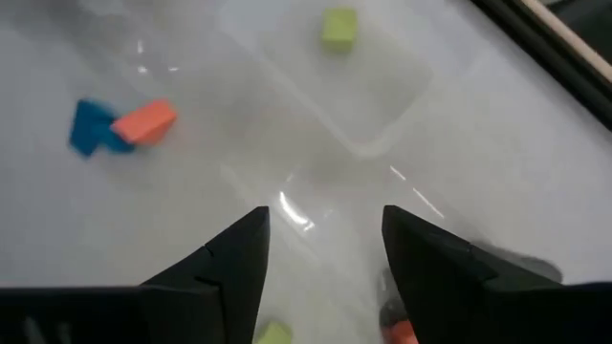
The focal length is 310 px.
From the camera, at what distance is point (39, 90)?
359 mm

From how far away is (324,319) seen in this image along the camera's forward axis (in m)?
0.327

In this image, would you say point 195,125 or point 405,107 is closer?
point 405,107

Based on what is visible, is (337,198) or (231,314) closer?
(231,314)

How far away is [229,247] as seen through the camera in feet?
0.244

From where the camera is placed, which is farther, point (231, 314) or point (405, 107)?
point (405, 107)

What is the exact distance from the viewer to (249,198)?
1.092 ft

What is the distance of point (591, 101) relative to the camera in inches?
11.30

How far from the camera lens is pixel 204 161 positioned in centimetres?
33.7

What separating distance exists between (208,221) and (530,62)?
1.182 feet

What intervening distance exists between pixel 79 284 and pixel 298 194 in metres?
0.279

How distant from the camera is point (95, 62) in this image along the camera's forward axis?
0.349m

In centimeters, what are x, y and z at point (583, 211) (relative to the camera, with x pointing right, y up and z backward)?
(26.8, -3.9, -29.5)

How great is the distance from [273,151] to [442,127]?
0.172 m

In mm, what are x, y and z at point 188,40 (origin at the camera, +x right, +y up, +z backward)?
(-124, 141, -336)

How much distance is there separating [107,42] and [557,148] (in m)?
0.483

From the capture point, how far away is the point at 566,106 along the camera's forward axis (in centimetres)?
29.4

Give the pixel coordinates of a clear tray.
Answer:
[383,105]
